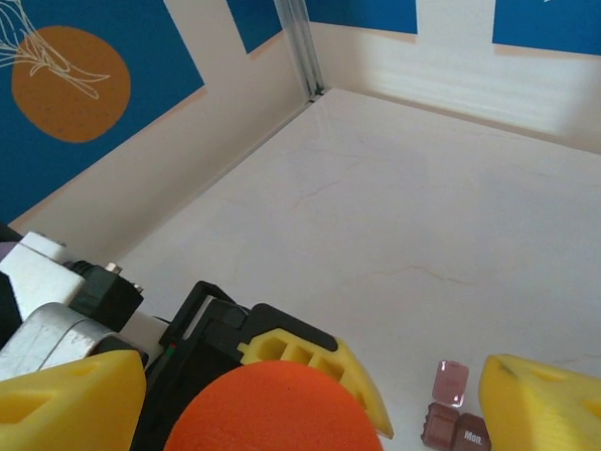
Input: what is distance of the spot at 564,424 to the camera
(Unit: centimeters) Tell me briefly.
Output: Approximately 6.3 cm.
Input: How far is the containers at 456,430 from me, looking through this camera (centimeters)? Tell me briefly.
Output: Depth: 35.1 cm.
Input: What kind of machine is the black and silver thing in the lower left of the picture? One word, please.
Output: Robot
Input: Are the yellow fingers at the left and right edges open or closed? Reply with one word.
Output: Open
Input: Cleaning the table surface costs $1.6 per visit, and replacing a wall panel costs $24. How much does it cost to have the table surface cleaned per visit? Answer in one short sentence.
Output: Cleaning the table surface costs $1.6 per visit.
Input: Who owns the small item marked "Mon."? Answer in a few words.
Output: Can't tell from the photo.
